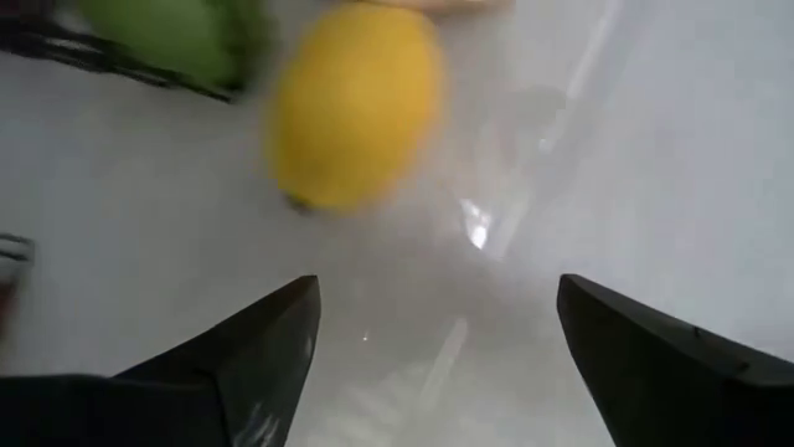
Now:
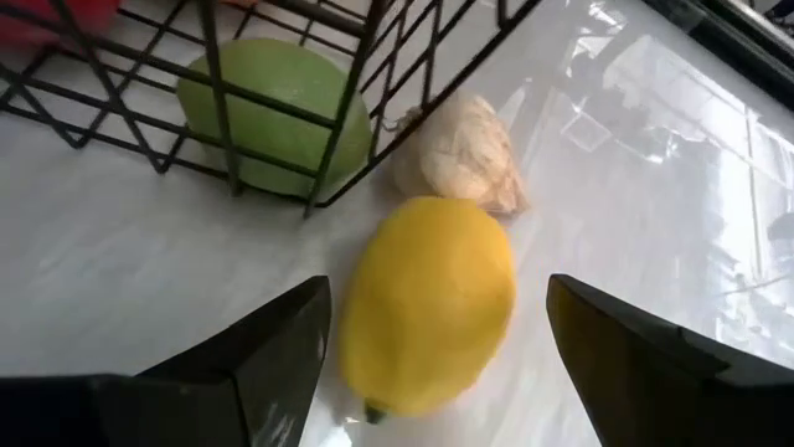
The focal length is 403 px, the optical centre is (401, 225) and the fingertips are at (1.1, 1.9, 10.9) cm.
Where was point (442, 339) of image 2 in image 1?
[335, 141]
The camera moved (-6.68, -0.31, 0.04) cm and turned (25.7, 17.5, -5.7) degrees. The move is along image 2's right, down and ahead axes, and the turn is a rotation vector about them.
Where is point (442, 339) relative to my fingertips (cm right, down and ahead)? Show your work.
Same point in image 1: (335, 141)
Lens distortion: small
With the camera's turn undone = (335, 141) rotated by (-25.7, -17.5, 5.7) degrees = (195, 313)
Disparity in x = 195 - 442 = -247 px
Pixels from centre = 195 - 401 = -206 px
Depth = (focal length * move right - pixels from centre * move ahead) / disparity = (403 * (-6.68) - (-206) * 0.04) / (-247) = (-2692.04 - (-8.24)) / (-247) = -2683.8 / (-247) = 10.9 cm
Right of the camera = (x - centre x) * depth / focal length = (442 - 401) * 10.9 / 403 = 1.1 cm
Down from the camera = (y - centre y) * depth / focal length = (339 - 225) * 10.9 / 403 = 3.1 cm
From the fingertips = (right, down, depth) - fingertips = (1.1, 3.1, 10.9) - (1.1, 1.9, 10.9) = (0.0, 1.2, 0.0) cm
Between the fingers? maybe
